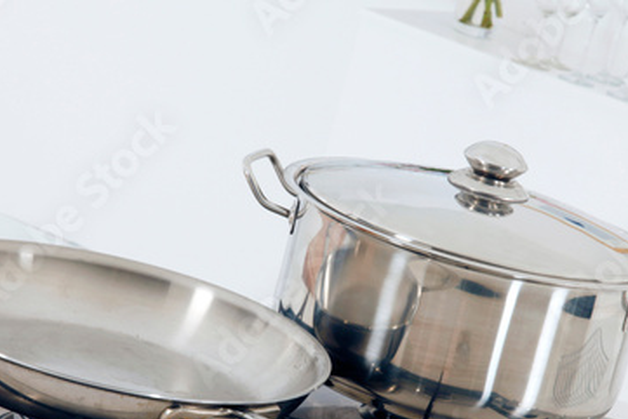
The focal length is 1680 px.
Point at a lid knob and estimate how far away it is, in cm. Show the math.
Position in the image: (491, 176)
Edges: (449, 176), (522, 172)
Size in pixels = sqrt((522 - 449)^2 + (176 - 172)^2) = 73 px
Physical size: about 5.1 cm
Depth = focal length * physical size / size in pixels = 1680 * 5.1 / 73 = 117.4 cm
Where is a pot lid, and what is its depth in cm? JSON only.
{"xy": [479, 219], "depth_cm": 112.3}
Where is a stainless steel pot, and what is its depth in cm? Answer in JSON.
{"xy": [467, 292], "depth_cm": 106.3}
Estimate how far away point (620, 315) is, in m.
1.098
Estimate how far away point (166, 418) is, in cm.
94.5
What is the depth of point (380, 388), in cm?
109.5
